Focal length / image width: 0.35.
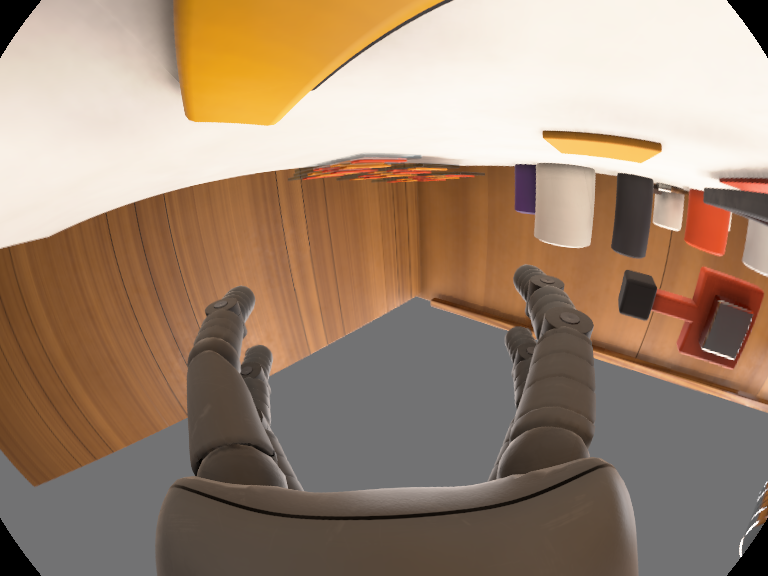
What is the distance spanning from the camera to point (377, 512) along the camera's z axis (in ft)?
0.084

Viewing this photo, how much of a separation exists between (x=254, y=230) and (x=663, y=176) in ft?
5.257

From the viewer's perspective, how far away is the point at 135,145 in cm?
12.4

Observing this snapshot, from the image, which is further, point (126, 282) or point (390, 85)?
point (126, 282)

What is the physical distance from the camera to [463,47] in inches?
3.45

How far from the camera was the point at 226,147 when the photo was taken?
247mm

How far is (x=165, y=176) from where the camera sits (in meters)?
0.292

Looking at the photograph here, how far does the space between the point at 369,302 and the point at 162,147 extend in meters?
1.735

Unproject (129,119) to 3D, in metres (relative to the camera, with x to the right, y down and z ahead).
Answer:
(-0.146, -0.097, 0.082)

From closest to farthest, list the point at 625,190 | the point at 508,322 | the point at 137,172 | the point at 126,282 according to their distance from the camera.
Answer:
1. the point at 137,172
2. the point at 625,190
3. the point at 126,282
4. the point at 508,322

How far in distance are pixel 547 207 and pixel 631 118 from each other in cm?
80.5

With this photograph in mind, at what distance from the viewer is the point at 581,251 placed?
4.208 feet

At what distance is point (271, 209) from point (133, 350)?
0.970 metres

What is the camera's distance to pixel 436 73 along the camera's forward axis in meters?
0.124

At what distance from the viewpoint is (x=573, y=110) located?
0.510 ft

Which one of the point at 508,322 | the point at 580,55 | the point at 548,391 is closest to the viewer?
the point at 548,391

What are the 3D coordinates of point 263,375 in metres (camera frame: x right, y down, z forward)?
(-0.060, 0.043, 0.120)

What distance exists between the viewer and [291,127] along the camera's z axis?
0.756ft

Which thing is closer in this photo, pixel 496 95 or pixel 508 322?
pixel 496 95

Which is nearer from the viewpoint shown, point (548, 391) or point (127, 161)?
point (548, 391)

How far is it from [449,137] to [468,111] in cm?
18.6

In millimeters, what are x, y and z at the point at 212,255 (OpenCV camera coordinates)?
(-784, -149, 1056)

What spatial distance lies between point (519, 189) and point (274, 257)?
1.216 m
